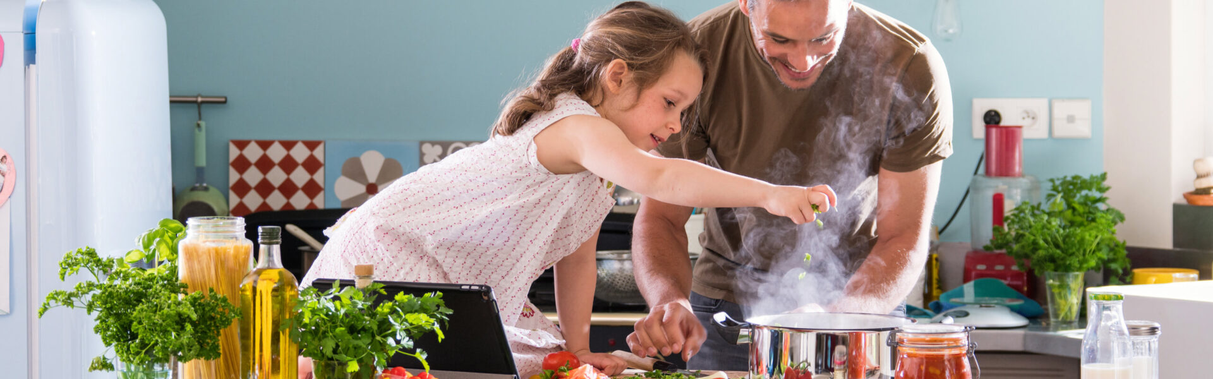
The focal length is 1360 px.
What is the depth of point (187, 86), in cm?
288.2
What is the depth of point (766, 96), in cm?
199.6
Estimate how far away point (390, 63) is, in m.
2.900
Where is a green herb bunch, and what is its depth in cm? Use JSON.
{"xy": [1065, 230], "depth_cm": 260.6}
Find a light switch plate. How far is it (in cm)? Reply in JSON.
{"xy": [1014, 115], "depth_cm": 288.2}
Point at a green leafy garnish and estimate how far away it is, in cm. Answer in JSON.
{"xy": [144, 304], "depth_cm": 133.5}
